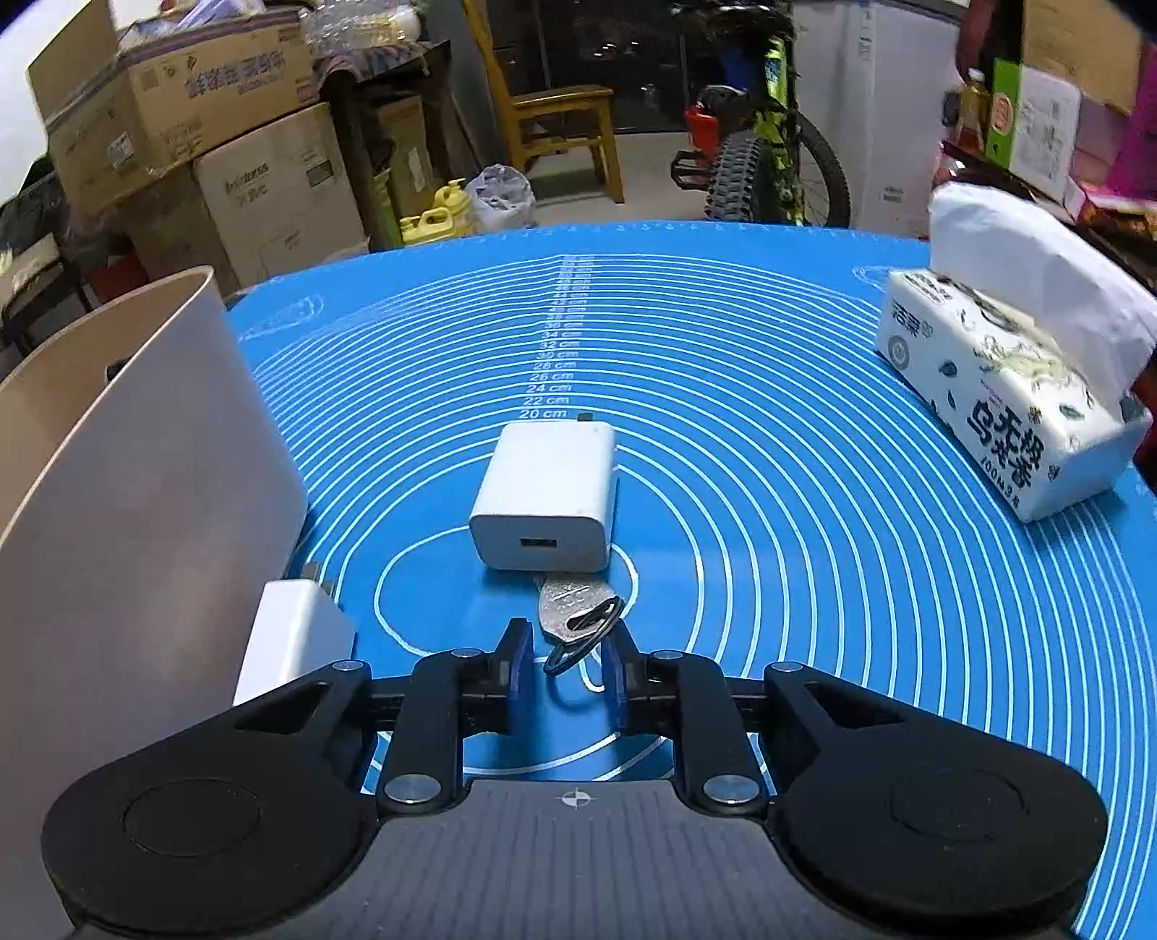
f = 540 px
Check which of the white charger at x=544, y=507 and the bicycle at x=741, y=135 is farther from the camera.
Looks like the bicycle.
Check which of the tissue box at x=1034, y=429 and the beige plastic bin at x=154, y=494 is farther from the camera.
Looks like the tissue box.
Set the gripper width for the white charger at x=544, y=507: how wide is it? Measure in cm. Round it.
Probably around 5 cm.
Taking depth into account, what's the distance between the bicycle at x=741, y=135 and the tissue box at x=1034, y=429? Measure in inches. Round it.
It comes to 22 in.
